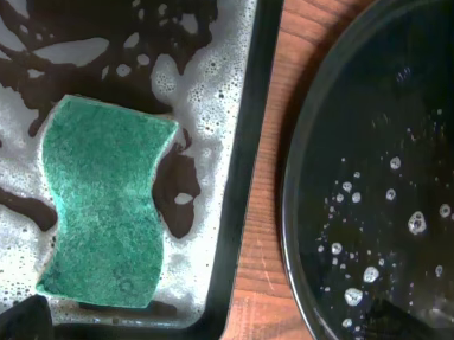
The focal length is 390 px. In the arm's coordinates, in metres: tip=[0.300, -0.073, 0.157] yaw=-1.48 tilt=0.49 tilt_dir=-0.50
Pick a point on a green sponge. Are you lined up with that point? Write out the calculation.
Green sponge: at (107, 199)
Spot straight below the gripper: (140, 225)
Gap right in the image ≈ -0.020 m
Gap up in the image ≈ 0.016 m
Image right, in the arm's axes = (cos(yaw), sin(yaw)) = (cos(-1.48), sin(-1.48)) = (0.091, -0.996)
Image up, in the arm's axes = (-sin(yaw), cos(yaw)) = (0.996, 0.091)
Move = gap right × image right + gap up × image up = -0.020 × (0.091, -0.996) + 0.016 × (0.996, 0.091) = (0.014, 0.021) m
Goal = tip + move = (0.300, -0.073) + (0.014, 0.021) = (0.314, -0.052) m
Length of the move = √(0.014² + 0.021²) = 0.025 m
Lined up (within 0.02 m)? 0.025 ≥ 0.02, so no
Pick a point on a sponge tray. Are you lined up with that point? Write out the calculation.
Sponge tray: at (243, 205)
Spot straight below the gripper: (140, 225)
Gap right in the image ≈ 0.069 m
Gap up in the image ≈ 0.010 m
Image right, in the arm's axes = (cos(yaw), sin(yaw)) = (cos(-1.48), sin(-1.48)) = (0.091, -0.996)
Image up, in the arm's axes = (-sin(yaw), cos(yaw)) = (0.996, 0.091)
Move = gap right × image right + gap up × image up = 0.069 × (0.091, -0.996) + 0.010 × (0.996, 0.091) = (0.016, -0.068) m
Goal = tip + move = (0.300, -0.073) + (0.016, -0.068) = (0.316, -0.141) m
Length of the move = √(0.016² + (-0.068)²) = 0.070 m
Lined up (within 0.02 m)? 0.070 ≥ 0.02, so no
